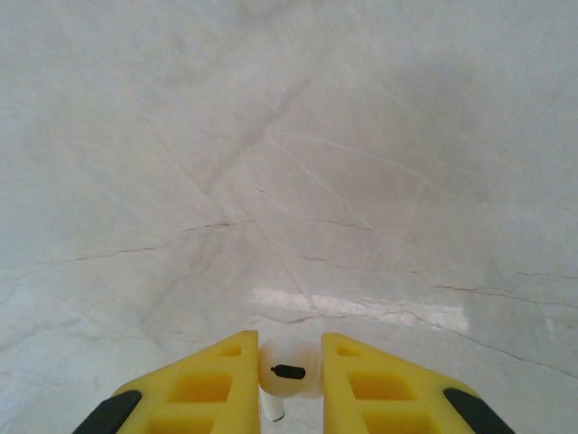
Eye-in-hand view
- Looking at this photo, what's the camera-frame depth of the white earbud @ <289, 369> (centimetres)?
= 9.0
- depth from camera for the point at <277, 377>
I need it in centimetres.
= 9.1
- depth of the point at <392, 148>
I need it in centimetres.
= 12.4
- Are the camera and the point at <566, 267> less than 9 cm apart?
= no
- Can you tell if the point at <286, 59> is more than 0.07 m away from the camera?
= yes
